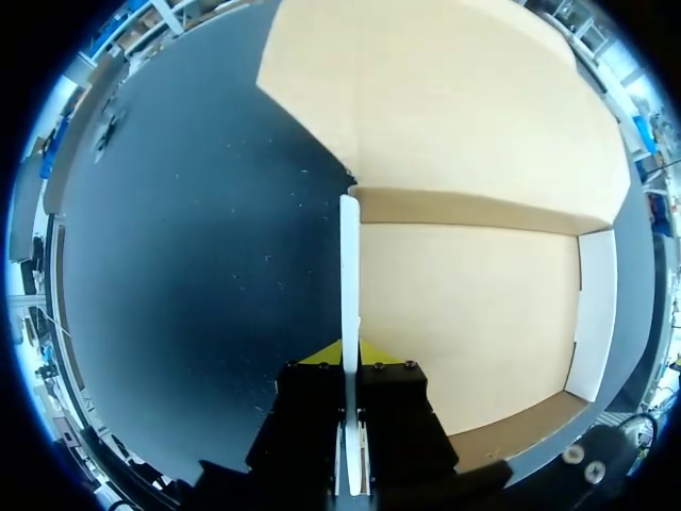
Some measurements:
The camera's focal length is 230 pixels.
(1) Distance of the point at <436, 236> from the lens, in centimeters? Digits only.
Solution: 11.2
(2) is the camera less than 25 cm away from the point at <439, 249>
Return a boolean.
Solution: true
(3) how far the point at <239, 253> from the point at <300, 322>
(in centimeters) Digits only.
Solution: 5.2
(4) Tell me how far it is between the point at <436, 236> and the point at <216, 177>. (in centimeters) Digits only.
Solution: 14.2
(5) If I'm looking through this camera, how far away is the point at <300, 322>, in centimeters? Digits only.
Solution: 11.5
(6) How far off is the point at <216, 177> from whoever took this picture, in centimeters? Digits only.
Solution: 12.1
